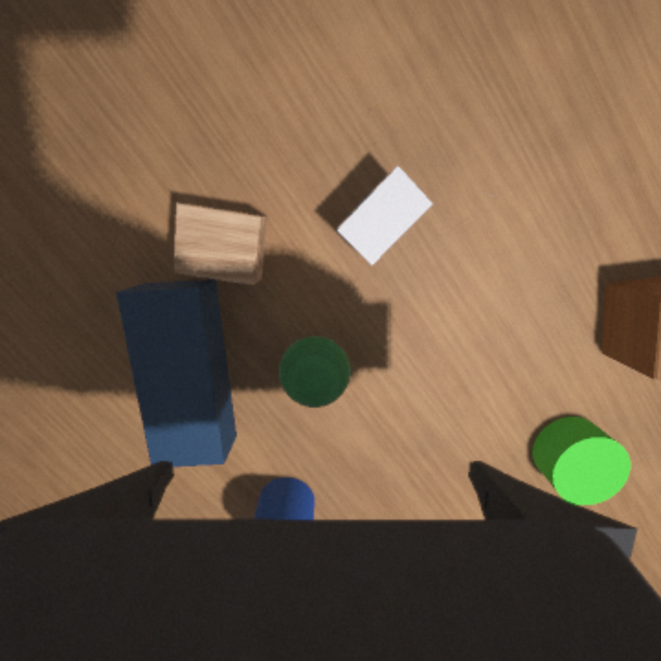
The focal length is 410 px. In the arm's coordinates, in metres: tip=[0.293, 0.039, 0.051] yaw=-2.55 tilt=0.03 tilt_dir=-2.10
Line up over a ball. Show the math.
Ball: at (314, 371)
Going straight down, the gripper lands at: (324, 401)
Error right in the image ~ -0.004 m
Error up in the image ~ 0.017 m
Image right, in the arm's axes = (cos(yaw), sin(yaw)) = (cos(-2.55), sin(-2.55)) = (-0.830, -0.558)
Image up, in the arm's axes = (-sin(yaw), cos(yaw)) = (0.558, -0.830)
Move = error right * image right + error up * image up = -0.004 * (-0.830, -0.558) + 0.017 * (0.558, -0.830) = (0.013, -0.012) m
Goal = tip + move = (0.293, 0.039) + (0.013, -0.012) = (0.306, 0.027) m
Distance to move = sqrt(0.013**2 + (-0.012)**2) = 0.018 m
Lined up before the move (within 0.02 m)? 0.018 < 0.02, so yes
